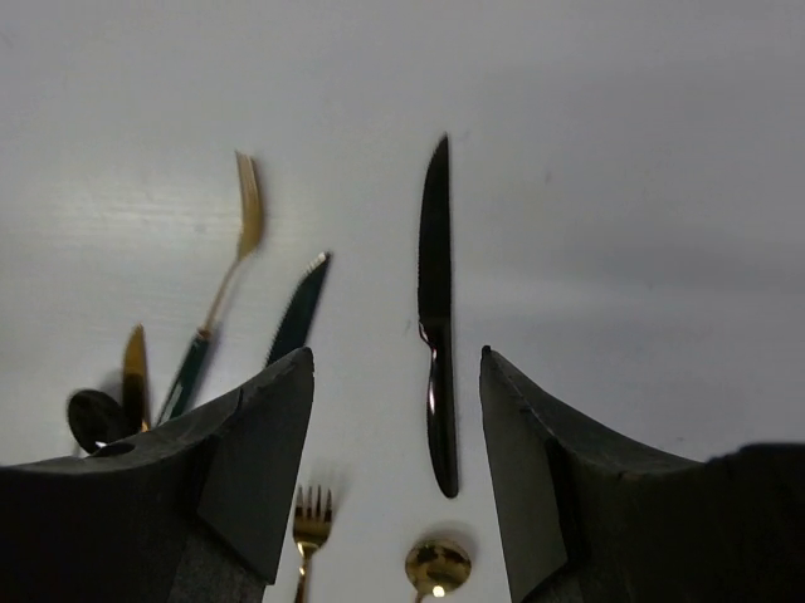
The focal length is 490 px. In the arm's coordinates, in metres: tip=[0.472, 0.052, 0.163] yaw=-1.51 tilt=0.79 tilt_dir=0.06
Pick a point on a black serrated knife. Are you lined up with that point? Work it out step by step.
Black serrated knife: pixel (434, 294)
Where the gripper would land if lowered vertically: (406, 310)
Error right in the picture ≈ 0.017 m
Error up in the picture ≈ 0.010 m
Picture right, in the arm's axes = (cos(yaw), sin(yaw)) = (cos(-1.51), sin(-1.51)) = (0.061, -0.998)
Picture up, in the arm's axes = (-sin(yaw), cos(yaw)) = (0.998, 0.061)
Move = error right × picture right + error up × picture up = 0.017 × (0.061, -0.998) + 0.010 × (0.998, 0.061) = (0.011, -0.016) m
Target = tip + move = (0.472, 0.052) + (0.011, -0.016) = (0.483, 0.036) m
Distance to move = √(0.011² + (-0.016)²) = 0.019 m
Lined up (within 0.02 m)? 0.019 < 0.02, so yes
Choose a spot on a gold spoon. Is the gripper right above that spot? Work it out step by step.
Gold spoon: pixel (437, 564)
Where the gripper would land if lowered vertically: (406, 310)
Error right in the picture ≈ 0.019 m
Error up in the picture ≈ -0.161 m
Picture right, in the arm's axes = (cos(yaw), sin(yaw)) = (cos(-1.51), sin(-1.51)) = (0.061, -0.998)
Picture up, in the arm's axes = (-sin(yaw), cos(yaw)) = (0.998, 0.061)
Move = error right × picture right + error up × picture up = 0.019 × (0.061, -0.998) + (-0.161) × (0.998, 0.061) = (-0.160, -0.029) m
Target = tip + move = (0.472, 0.052) + (-0.160, -0.029) = (0.312, 0.023) m
Distance to move = √((-0.160)² + (-0.029)²) = 0.163 m
Lined up (within 0.02 m)? 0.163 ≥ 0.02, so no
